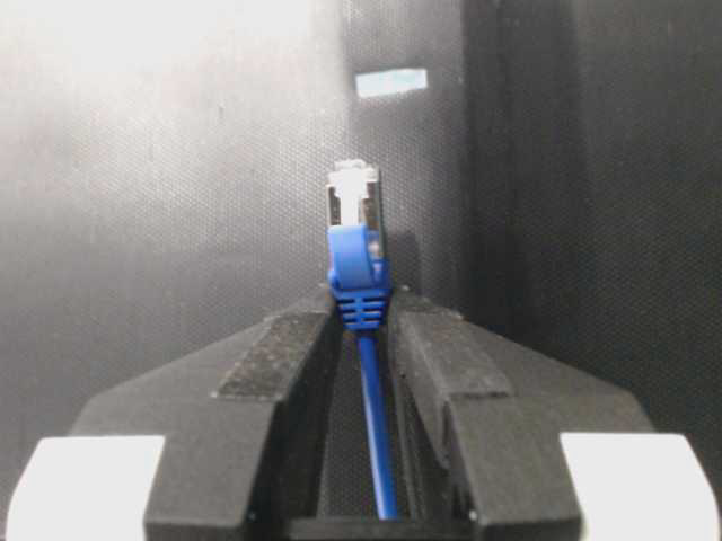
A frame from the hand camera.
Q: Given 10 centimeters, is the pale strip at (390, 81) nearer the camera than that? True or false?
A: false
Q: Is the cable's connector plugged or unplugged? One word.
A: Unplugged
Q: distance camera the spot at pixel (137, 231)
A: 18.5 centimeters
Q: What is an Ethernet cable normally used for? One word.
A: Networking
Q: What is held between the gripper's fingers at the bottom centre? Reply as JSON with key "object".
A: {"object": "network cable"}
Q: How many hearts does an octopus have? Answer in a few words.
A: Three hearts
